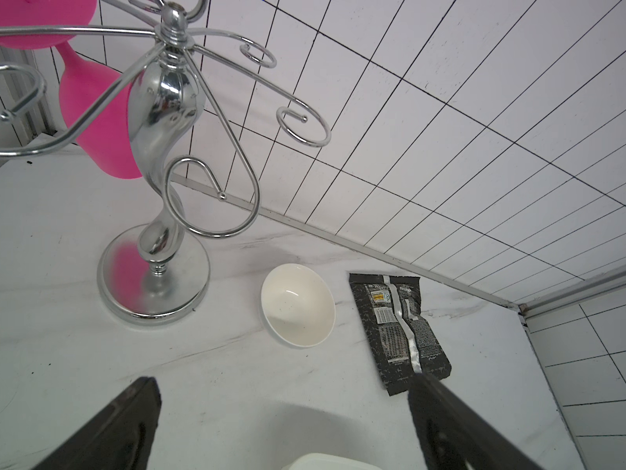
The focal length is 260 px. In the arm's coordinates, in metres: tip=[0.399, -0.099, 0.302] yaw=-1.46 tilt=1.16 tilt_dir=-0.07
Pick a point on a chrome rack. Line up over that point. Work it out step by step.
Chrome rack: pixel (160, 122)
Where the gripper would land: (180, 432)
Error right in the image ≈ -0.079 m
Error up in the image ≈ 0.163 m
Image right, in the arm's axes = (cos(yaw), sin(yaw)) = (cos(-1.46), sin(-1.46)) = (0.111, -0.994)
Image up, in the arm's axes = (-sin(yaw), cos(yaw)) = (0.994, 0.111)
Move = error right × image right + error up × image up = -0.079 × (0.111, -0.994) + 0.163 × (0.994, 0.111) = (0.153, 0.097) m
New position = tip + move = (0.399, -0.099) + (0.153, 0.097) = (0.552, -0.002) m
Length of the move = √(0.153² + 0.097²) = 0.181 m
Lined up before moving (within 0.02 m)? 0.181 ≥ 0.02, so no
